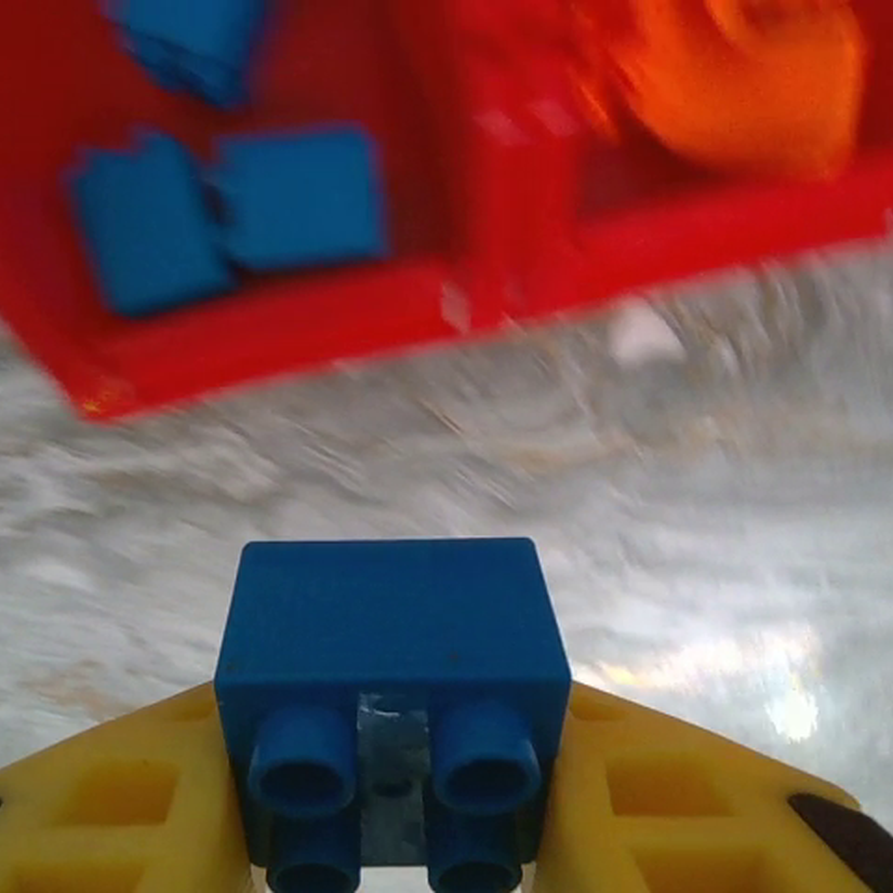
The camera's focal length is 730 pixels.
If the image is given a quarter turn counterclockwise, would the blue lego near [395, 674] end up above or below the blue brick near [147, 227]?
above
To pass between the blue lego near [395, 674] and the blue brick near [147, 227] without going around either, which side of the blue lego near [395, 674] should the fingers skim past, left or right?
left
Suppose you list the objects from nearest to farthest relative to the camera. Is the blue brick near [147, 227] listed earlier than the blue lego near [395, 674]?
no
Trimming the picture strip by strip from its bottom, does the blue lego near [395, 674] survive longer than the blue brick near [147, 227]?
no
Suppose the photo is turned upside down. Does the blue lego near [395, 674] end up nearer the top than the blue brick near [147, 227]?
yes
